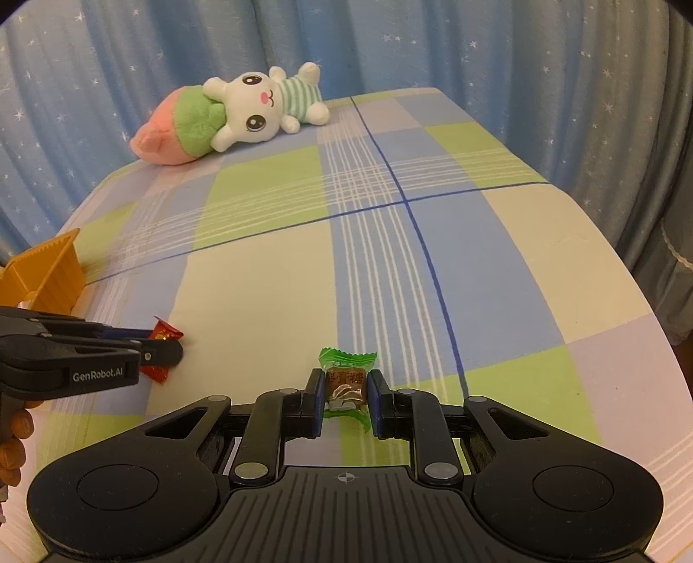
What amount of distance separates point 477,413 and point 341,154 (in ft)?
1.214

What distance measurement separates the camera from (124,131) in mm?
584

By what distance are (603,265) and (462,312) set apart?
0.139 meters

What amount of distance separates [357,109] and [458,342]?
1.530 feet

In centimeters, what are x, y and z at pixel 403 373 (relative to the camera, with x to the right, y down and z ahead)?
(3.4, 4.4, 18.9)

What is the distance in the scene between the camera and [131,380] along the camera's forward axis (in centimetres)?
15.0

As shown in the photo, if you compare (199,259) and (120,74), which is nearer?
(199,259)

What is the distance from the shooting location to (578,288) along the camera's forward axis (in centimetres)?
19.7

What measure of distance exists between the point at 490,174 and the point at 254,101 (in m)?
0.347

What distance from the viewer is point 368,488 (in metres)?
0.053

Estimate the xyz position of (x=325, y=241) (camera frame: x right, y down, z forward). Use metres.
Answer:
(-0.017, -0.050, 0.277)

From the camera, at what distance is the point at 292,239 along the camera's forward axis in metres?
0.287

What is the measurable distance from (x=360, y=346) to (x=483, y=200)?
18.6cm

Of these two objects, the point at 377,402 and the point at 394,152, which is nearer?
the point at 377,402

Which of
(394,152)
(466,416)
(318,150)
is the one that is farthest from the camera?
(318,150)

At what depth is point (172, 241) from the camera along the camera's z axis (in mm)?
329

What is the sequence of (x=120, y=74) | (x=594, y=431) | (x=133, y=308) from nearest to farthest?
(x=594, y=431), (x=133, y=308), (x=120, y=74)

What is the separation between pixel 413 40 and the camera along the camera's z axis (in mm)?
493

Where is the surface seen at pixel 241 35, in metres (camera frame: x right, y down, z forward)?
(-0.203, -0.517, 0.451)

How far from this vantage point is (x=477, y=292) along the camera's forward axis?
0.215 metres

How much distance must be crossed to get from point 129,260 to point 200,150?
23.0cm

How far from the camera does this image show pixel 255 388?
7.86 inches

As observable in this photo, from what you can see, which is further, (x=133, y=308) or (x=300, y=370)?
(x=133, y=308)
